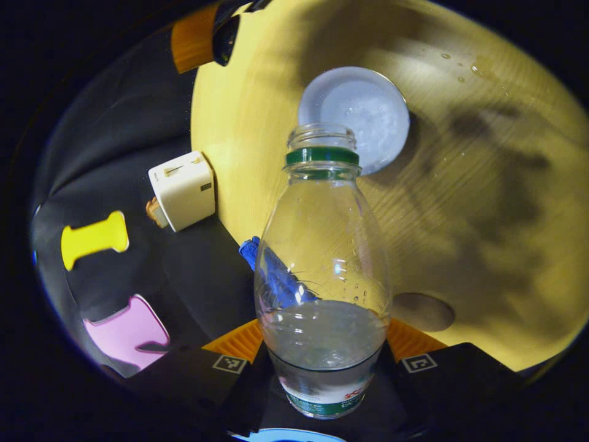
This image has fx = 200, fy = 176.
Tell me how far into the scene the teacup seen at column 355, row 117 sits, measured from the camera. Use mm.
120 millimeters
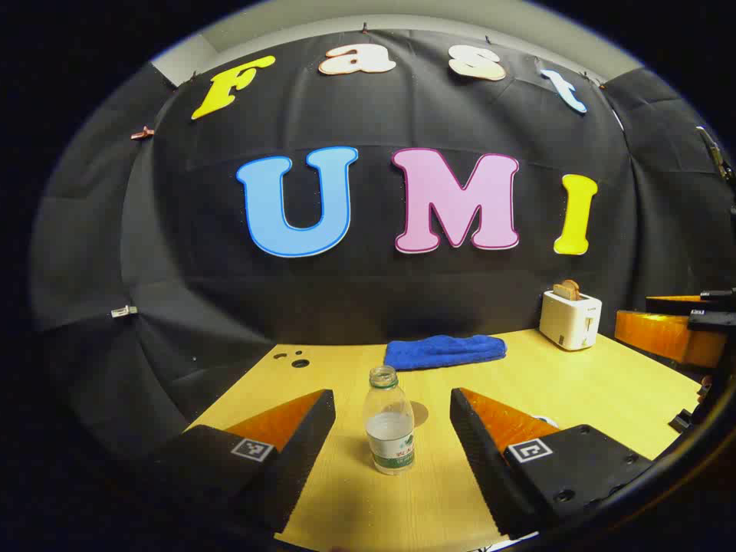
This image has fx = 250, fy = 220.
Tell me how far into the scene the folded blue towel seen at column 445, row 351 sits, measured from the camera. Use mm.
591 millimeters
